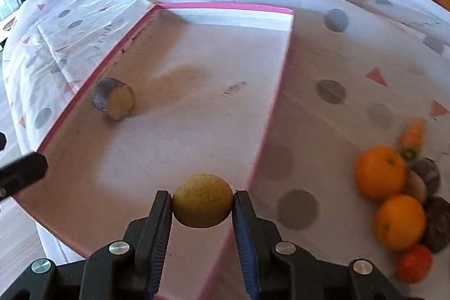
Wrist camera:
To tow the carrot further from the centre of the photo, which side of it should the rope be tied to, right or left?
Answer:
right
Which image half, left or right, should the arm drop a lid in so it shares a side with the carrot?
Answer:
right
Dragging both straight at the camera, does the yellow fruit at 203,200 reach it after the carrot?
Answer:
no
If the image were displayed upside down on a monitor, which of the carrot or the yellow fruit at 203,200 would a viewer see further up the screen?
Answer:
the yellow fruit
